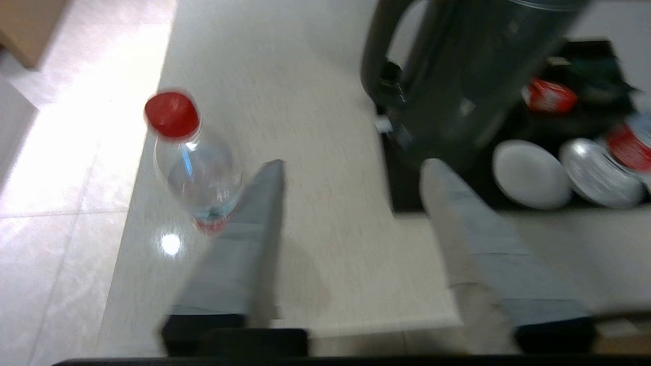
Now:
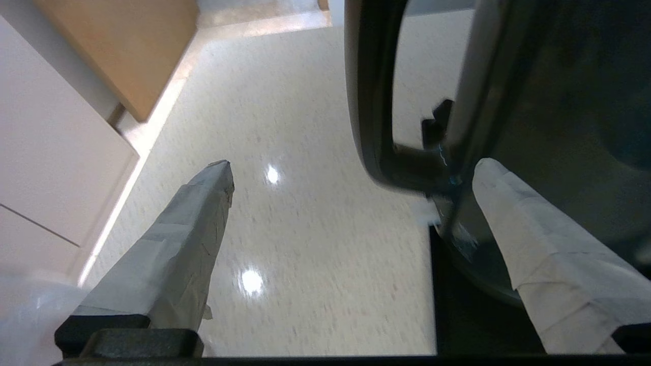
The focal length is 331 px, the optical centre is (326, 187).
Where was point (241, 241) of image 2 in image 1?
[256, 152]
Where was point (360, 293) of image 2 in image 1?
[343, 177]
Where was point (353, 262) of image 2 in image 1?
[337, 161]
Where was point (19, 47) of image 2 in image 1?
out of view
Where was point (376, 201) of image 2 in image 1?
[346, 126]
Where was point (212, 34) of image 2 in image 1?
out of view
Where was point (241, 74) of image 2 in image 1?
[223, 30]
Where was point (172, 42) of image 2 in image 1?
out of view
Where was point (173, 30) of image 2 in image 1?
out of view
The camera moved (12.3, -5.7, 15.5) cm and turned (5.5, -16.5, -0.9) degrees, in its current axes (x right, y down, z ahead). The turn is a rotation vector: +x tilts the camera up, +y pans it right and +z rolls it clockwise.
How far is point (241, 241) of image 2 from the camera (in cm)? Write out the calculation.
Match in image 1: (256, 152)
Lens distortion: small
With the camera's turn undone = (256, 152) rotated by (-5.5, 16.5, 0.9) degrees = (353, 184)
Shift in x = 353 - 241 = 112 px
Pixels from centre = 353 - 326 = 27 px
Depth = (focal length * move right - pixels from centre * move ahead) / shift = (331 * 12.3 - 27 * 15.5) / 112 = (4071.3 - 418.5) / 112 = 3652.8 / 112 = 32.6 cm
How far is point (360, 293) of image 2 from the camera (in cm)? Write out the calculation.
Match in image 1: (343, 177)
Lens distortion: small
With the camera's turn undone = (343, 177) rotated by (-5.5, 16.5, 0.9) degrees = (443, 210)
Shift in x = 443 - 360 = 83 px
Pixels from centre = 443 - 326 = 117 px
Depth = (focal length * move right - pixels from centre * move ahead) / shift = (331 * 12.3 - 117 * 15.5) / 83 = (4071.3 - 1813.5) / 83 = 2257.8 / 83 = 27.2 cm
